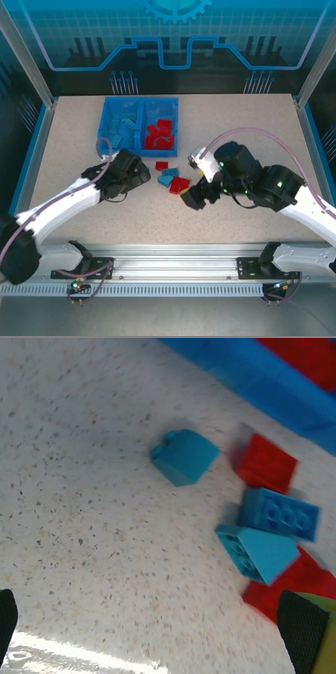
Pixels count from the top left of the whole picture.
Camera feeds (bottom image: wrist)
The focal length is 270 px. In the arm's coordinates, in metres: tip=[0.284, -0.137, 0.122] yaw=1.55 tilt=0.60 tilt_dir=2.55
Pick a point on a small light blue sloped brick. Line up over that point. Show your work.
Small light blue sloped brick: pixel (184, 457)
Where the gripper would land: (94, 556)
Gap right in the image ~ 0.058 m
Gap up in the image ~ 0.070 m
Image right, in the arm's axes = (cos(yaw), sin(yaw)) = (cos(1.55), sin(1.55)) = (0.021, 1.000)
Image up, in the arm's axes = (-sin(yaw), cos(yaw)) = (-1.000, 0.021)
Move = gap right * image right + gap up * image up = 0.058 * (0.021, 1.000) + 0.070 * (-1.000, 0.021) = (-0.069, 0.059) m
Goal = tip + move = (0.284, -0.137) + (-0.069, 0.059) = (0.215, -0.078) m
Distance to move = sqrt((-0.069)**2 + 0.059**2) = 0.091 m
Already lined up (within 0.02 m)? 0.091 >= 0.02, so no
